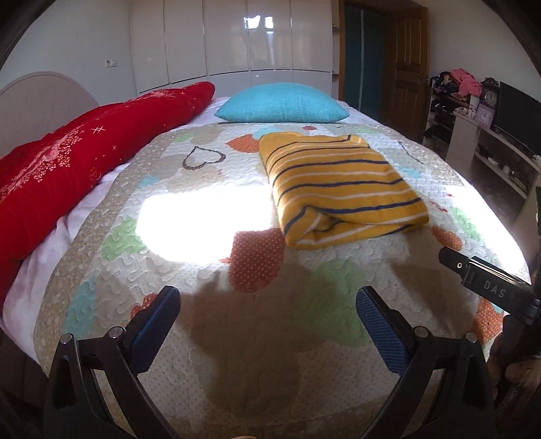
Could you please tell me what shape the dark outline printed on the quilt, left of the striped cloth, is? A heart
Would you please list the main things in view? Bed, quilt, striped cloth, pillows, cupboards, door, black gripper
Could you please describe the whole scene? A bedroom is shown with a large bed covered by a patterned quilt, and a folded yellow cloth with dark stripes lies on it. A long red pillow and a blue pillow rest at the edges of the bed, with pale cupboards and a wooden door behind. Black gripper fingers reach in from the bottom of the view.
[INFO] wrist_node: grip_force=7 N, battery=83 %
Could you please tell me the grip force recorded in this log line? The recorded grip force is 7 N.
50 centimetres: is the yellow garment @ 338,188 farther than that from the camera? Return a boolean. false
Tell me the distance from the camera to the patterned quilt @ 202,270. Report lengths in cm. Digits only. 21.3
